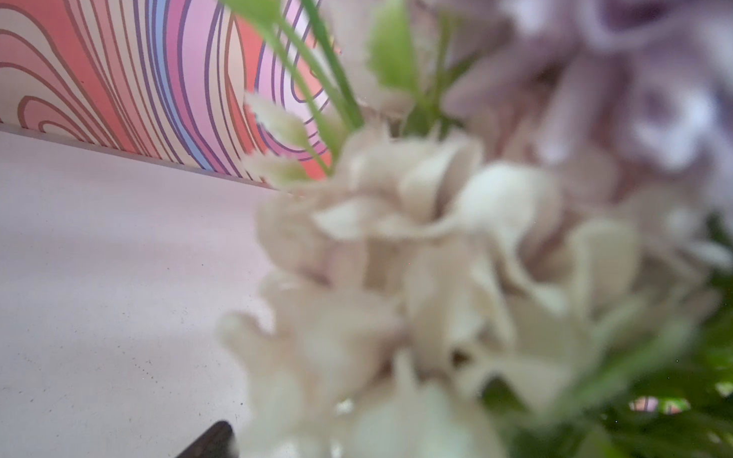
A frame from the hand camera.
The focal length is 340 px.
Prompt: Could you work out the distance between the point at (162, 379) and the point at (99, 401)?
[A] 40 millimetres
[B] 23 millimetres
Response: [A] 40 millimetres

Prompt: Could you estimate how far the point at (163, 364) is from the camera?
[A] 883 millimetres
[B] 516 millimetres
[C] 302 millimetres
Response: [C] 302 millimetres

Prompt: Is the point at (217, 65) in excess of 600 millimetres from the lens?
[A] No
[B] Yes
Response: [A] No

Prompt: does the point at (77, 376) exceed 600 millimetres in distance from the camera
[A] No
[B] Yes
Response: [A] No

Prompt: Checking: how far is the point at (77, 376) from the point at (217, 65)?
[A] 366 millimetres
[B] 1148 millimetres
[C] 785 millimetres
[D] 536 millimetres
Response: [A] 366 millimetres

